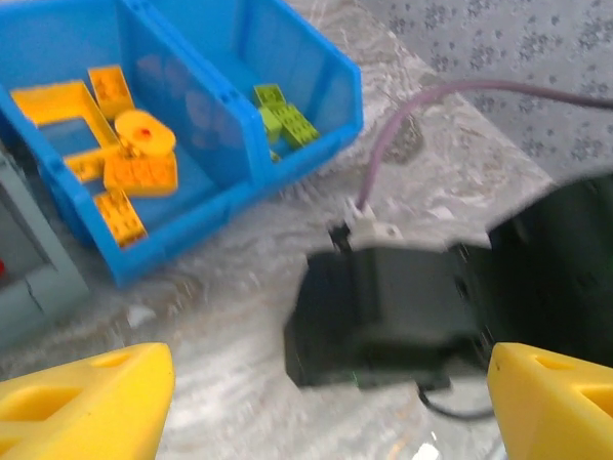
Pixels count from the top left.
1. If the lime green lego seen at (273,124) and the orange lego seen at (142,177) swapped places, which one would move leftward in the picture, the orange lego seen at (142,177) or the lime green lego seen at (273,124)?
the lime green lego
2. Which half of the photo should I crop off to keep the orange lego seen at (142,177), left or right?
right
